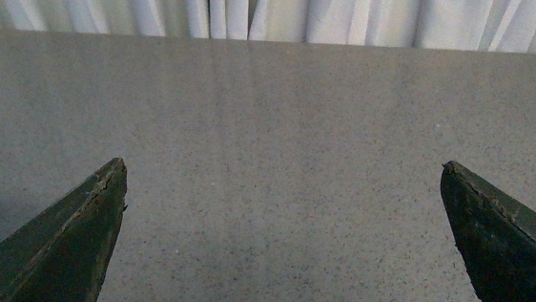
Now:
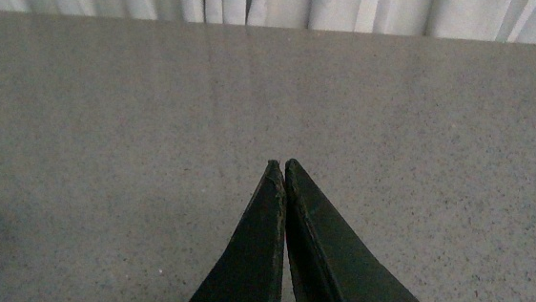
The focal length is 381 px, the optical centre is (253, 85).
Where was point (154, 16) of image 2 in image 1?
[163, 33]
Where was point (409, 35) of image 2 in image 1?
[398, 47]
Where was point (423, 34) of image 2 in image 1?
[412, 46]
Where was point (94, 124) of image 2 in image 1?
[112, 129]
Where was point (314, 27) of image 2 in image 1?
[310, 40]
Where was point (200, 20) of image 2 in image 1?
[206, 36]
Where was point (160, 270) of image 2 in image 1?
[176, 250]
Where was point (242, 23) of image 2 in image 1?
[244, 38]
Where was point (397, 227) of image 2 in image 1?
[385, 212]
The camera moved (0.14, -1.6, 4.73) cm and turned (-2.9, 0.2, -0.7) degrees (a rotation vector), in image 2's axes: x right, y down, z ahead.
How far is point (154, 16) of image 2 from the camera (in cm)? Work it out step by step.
Same point in image 1: (163, 33)
Lens distortion: small
Corrected for the turn = (163, 33) rotated by (2.9, -0.2, 0.7) degrees = (162, 12)
Shift in x = 162 − 154 = 8 px, too small to triangulate
Depth ≈ 68.6 cm
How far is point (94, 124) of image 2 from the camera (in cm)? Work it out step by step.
Same point in image 1: (112, 129)
Lens distortion: small
Corrected for the turn = (112, 129) rotated by (2.9, -0.2, 0.7) degrees = (111, 108)
Shift in x = 111 − 94 = 17 px
Pixels from centre = 111 − 253 = -142 px
Depth = (focal length × move right − pixels from centre × move ahead) ÷ shift = (381 × 0.14 − (-142) × 4.73) ÷ 17 = (53.34 − (-671.66)) ÷ 17 = 725 ÷ 17 = 42.6 cm
